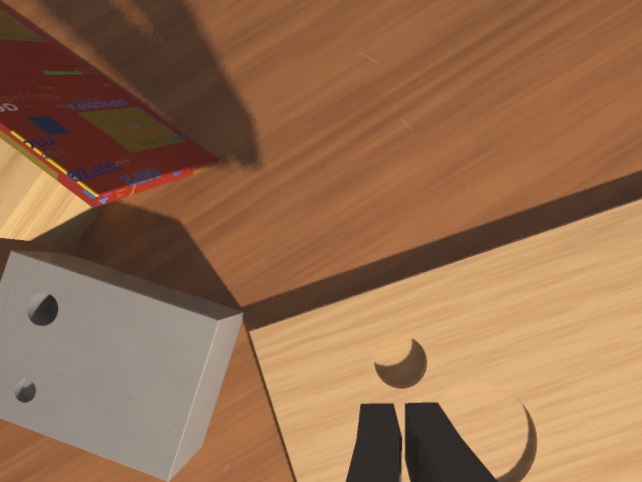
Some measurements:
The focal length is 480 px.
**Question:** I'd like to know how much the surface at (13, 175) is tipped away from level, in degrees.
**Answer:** 0°.

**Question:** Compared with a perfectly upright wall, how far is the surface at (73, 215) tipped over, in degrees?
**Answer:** 0°.

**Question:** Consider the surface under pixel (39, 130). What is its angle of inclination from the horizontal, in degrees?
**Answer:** 62°.

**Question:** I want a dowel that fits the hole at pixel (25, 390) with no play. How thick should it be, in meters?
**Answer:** 0.01 m.

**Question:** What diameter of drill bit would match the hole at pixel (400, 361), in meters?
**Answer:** 0.02 m.

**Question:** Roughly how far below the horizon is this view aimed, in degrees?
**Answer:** 83°.

